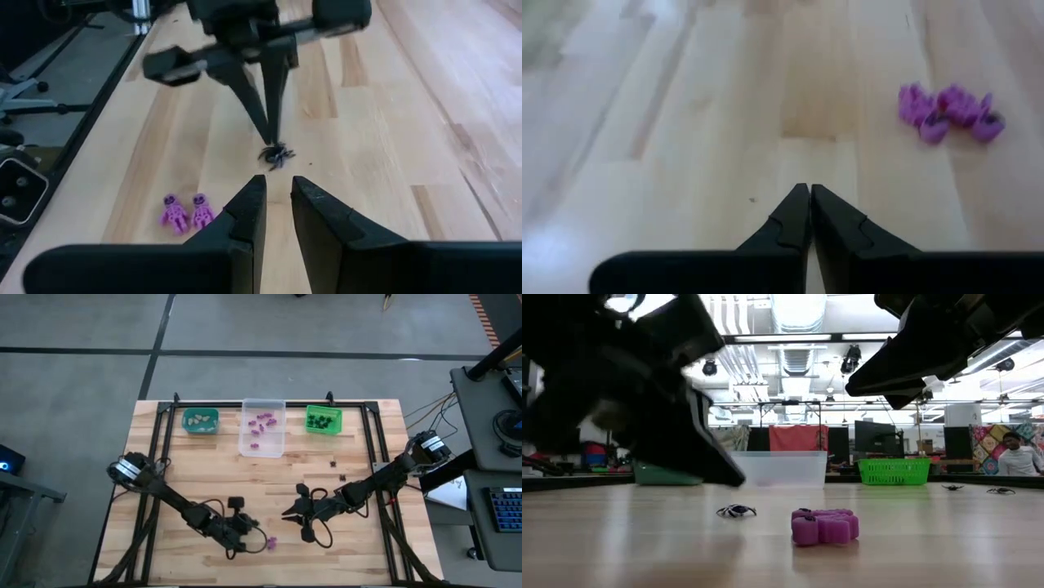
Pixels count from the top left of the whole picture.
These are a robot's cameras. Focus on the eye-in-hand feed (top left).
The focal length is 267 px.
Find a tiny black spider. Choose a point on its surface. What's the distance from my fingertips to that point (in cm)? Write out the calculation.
Where the fingertips would meet: pixel (283, 191), depth ≈ 10.9 cm
Tiny black spider: pixel (277, 154), depth ≈ 24.5 cm
Ahead = object depth − fingertip depth = 24.5 − 10.9 = 13.6 cm
Right of the fingertips ≈ 0.8 cm
Down from the fingertips ≈ -1.1 cm
Straight-line distance = √(ahead² + right² + down²) = √(13.6² + 0.8² + (-1.1)²) = 13.7 cm
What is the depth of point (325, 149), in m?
0.245
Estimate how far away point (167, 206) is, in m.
0.213
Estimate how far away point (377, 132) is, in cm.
25.1
